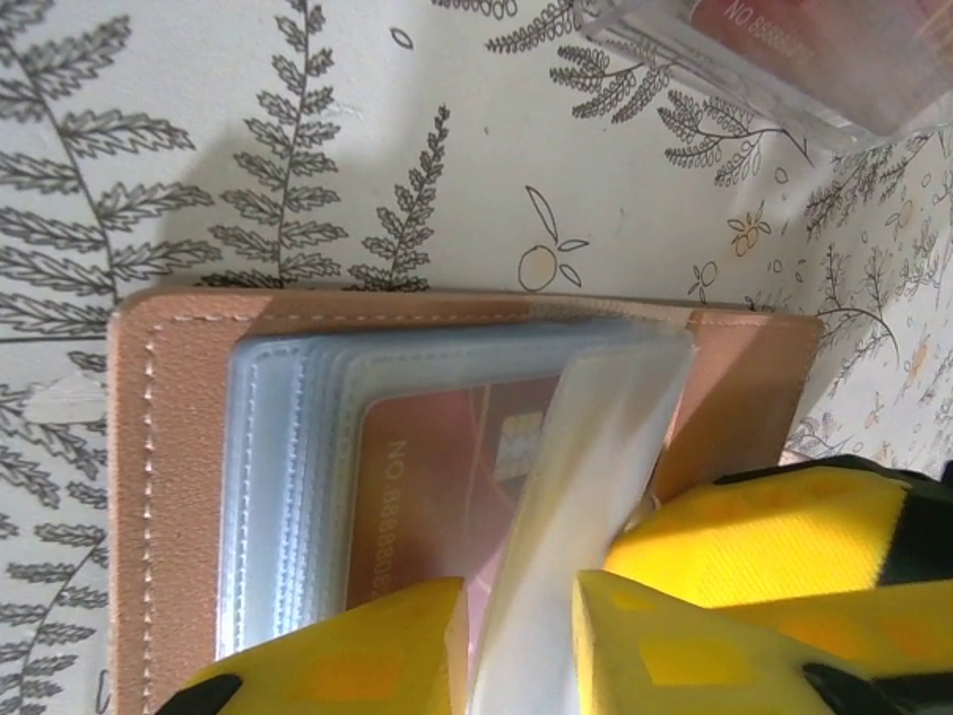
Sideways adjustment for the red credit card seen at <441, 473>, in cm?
left: 1.1 cm
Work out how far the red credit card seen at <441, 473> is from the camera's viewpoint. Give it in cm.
8.6 cm
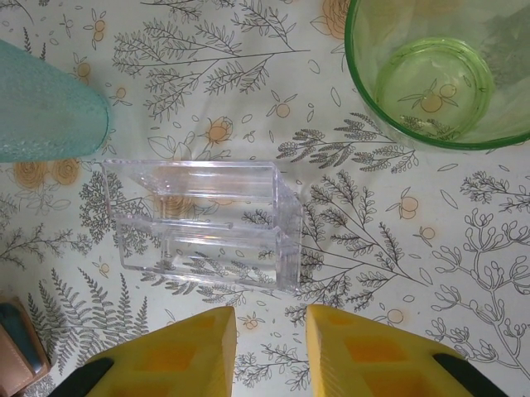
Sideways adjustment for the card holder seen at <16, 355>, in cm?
left: 20.8 cm
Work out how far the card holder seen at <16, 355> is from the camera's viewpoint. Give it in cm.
26.5 cm
